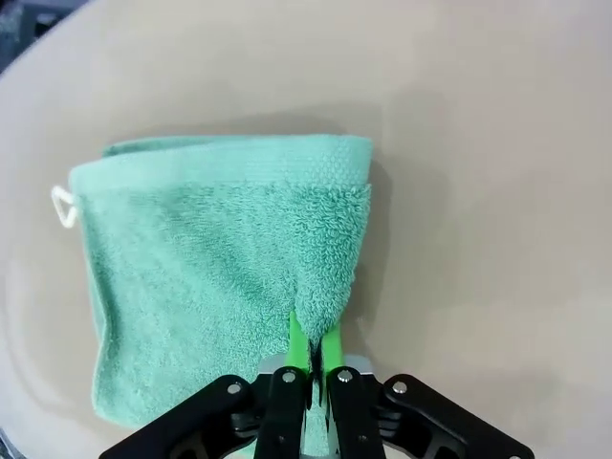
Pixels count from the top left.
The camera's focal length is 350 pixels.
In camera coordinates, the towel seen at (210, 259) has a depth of 15.3 cm.
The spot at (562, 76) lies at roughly 11.4 cm from the camera.
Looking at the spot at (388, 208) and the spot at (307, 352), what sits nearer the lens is the spot at (307, 352).
